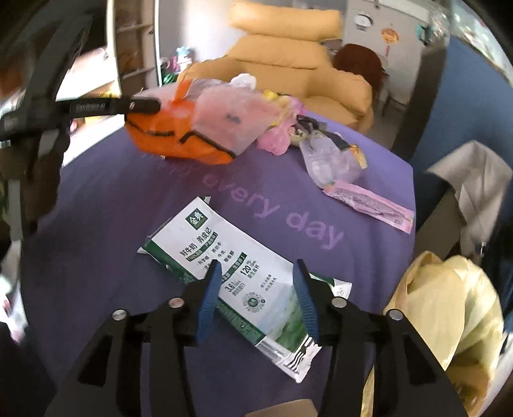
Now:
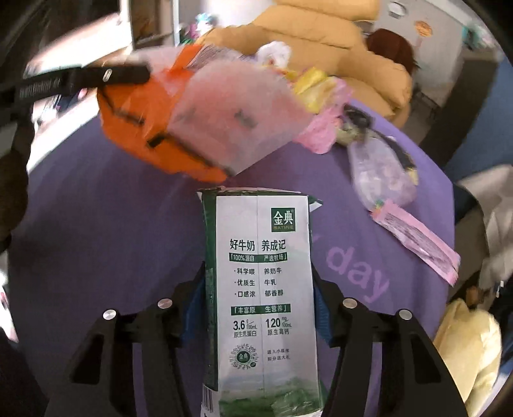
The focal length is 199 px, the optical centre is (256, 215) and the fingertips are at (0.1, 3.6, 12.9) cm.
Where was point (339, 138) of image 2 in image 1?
[293, 141]
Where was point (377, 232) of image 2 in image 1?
[330, 203]
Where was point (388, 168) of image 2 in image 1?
[335, 157]
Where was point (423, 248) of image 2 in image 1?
[372, 208]
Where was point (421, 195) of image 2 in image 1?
[370, 173]
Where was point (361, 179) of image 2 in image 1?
[313, 167]
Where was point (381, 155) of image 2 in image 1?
[328, 147]
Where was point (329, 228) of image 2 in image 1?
[287, 201]
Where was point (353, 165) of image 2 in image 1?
[304, 158]
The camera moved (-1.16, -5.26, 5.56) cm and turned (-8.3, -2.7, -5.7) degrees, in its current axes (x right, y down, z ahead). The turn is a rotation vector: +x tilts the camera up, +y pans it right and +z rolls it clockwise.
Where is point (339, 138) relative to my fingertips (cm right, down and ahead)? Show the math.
Match in image 1: (293, 141)
Lens distortion: too large to triangulate
Depth ≈ 19.1 cm
Right of the camera ≈ 9.0 cm
Down from the camera ≈ -8.4 cm
Offset = (right, down, depth) − fingertips = (9.0, -8.4, 19.1) − (0.1, 3.6, 12.9) = (8.9, -12.0, 6.2) cm
Would closing now pinch that exact spot? no
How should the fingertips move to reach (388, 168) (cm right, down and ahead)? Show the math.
Match in image 1: (335, 157)
Lens distortion: large, but it has little effect on this depth
Corrected for the turn = (335, 157) rotated by (8.3, 2.7, 5.7) degrees = (358, 132)
Disparity in y = 132 − 168 = -36 px
Pixels from centre = 132 − 215 = -83 px
Depth = (focal length × move down − pixels from centre × move ahead) ÷ disparity = (199 × (-5.26) − (-83) × 5.56) ÷ (-36) = (-1046.74 − (-461.48)) ÷ (-36) = -585.26 ÷ (-36) = 16.3 cm
Right of the camera ≈ 13.2 cm
Down from the camera ≈ -4.8 cm
Offset = (right, down, depth) − fingertips = (13.2, -4.8, 16.3) − (0.1, 3.6, 12.9) = (13.1, -8.4, 3.4) cm
Would closing now pinch that exact spot? no
